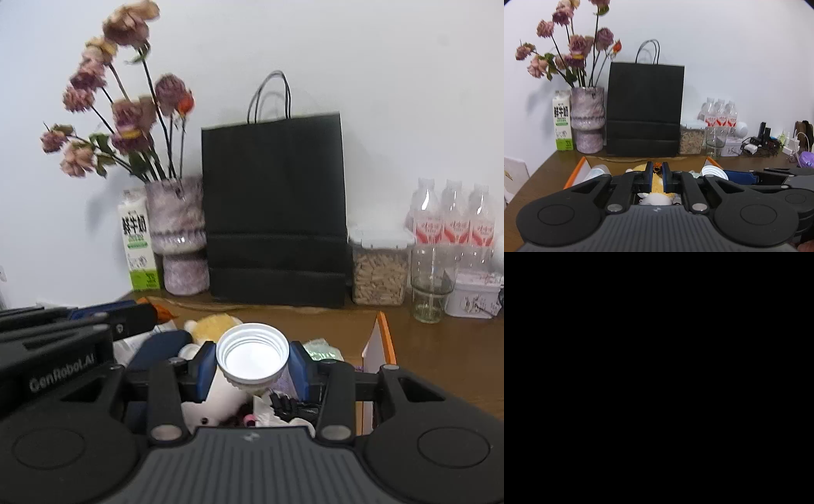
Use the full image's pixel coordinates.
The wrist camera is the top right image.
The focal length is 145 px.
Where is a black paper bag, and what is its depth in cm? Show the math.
Pixel: (645, 110)
Endpoints: (606, 107), (680, 112)
Span in pixels = sqrt((680 - 606)**2 + (112 - 107)**2) = 74 px
True span ~ 24.9 cm
Distance = focal length * true span / span in pixels = 145 * 24.9 / 74 = 48.8 cm
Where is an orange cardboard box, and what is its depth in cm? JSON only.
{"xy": [576, 171], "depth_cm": 25.9}
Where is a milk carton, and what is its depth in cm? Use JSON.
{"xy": [562, 122], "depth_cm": 45.6}
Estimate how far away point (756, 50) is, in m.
0.56
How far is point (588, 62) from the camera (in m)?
0.49
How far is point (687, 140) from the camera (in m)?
0.53
